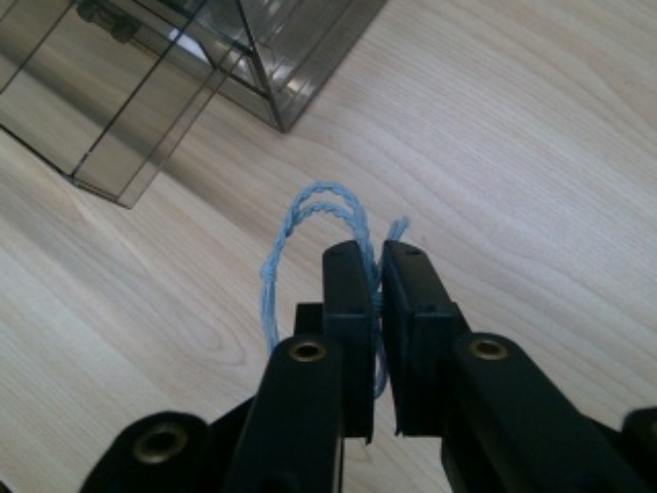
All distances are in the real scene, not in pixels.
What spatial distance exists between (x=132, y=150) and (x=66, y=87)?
0.15m

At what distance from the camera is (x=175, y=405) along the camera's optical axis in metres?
0.22

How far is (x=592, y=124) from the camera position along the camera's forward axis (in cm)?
23.5

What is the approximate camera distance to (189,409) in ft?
0.72

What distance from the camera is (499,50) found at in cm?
24.8

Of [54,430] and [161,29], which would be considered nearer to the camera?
[54,430]

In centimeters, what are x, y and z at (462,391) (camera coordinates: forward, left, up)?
(6.5, -2.0, -2.1)

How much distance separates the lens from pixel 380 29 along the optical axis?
10.07 inches

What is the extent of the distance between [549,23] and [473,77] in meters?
0.06

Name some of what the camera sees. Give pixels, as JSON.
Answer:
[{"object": "light blue looped cord", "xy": [286, 231]}]

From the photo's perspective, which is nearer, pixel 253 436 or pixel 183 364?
pixel 253 436

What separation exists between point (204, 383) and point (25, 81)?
0.21 m

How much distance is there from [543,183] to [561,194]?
11 mm

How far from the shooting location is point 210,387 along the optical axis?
0.728 feet

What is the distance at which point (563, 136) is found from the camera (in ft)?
0.77

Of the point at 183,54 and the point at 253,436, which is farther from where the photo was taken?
the point at 183,54

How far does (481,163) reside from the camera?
0.772 ft

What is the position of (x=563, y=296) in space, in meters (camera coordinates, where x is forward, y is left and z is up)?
(0.219, -0.116, -0.025)
